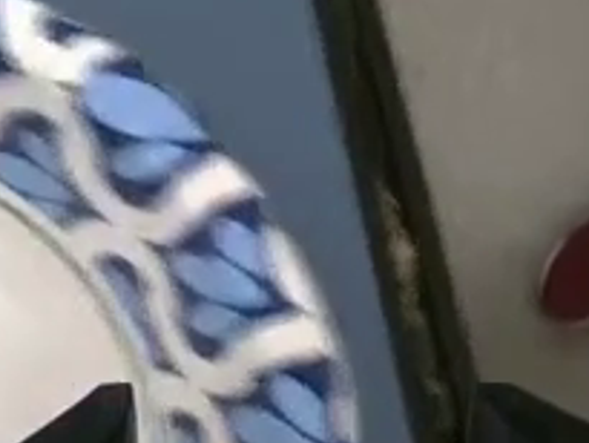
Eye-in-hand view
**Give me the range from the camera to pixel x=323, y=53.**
roughly 0.244 m

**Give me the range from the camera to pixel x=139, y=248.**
roughly 0.153 m

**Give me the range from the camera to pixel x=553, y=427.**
roughly 0.092 m

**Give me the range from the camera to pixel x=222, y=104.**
roughly 0.238 m

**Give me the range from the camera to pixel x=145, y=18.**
roughly 0.243 m

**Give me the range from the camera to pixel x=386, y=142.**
roughly 0.234 m

